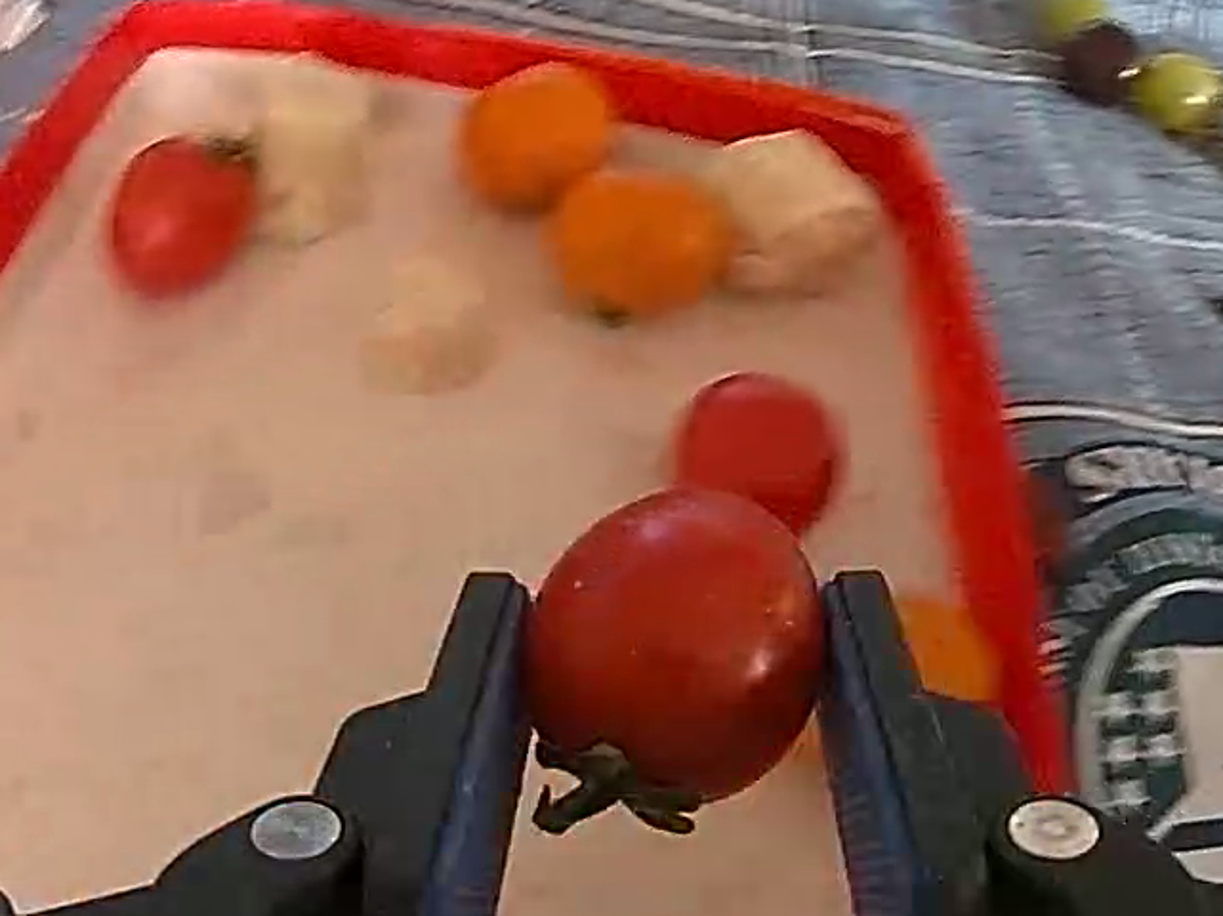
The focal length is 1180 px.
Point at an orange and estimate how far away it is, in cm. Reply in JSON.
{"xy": [542, 123], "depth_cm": 26.0}
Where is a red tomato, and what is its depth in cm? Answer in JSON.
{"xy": [754, 434], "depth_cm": 20.8}
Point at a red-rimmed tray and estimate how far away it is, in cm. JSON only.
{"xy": [2, 348], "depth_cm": 21.1}
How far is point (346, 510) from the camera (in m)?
0.21
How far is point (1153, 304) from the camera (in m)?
0.29
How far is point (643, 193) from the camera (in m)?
0.24
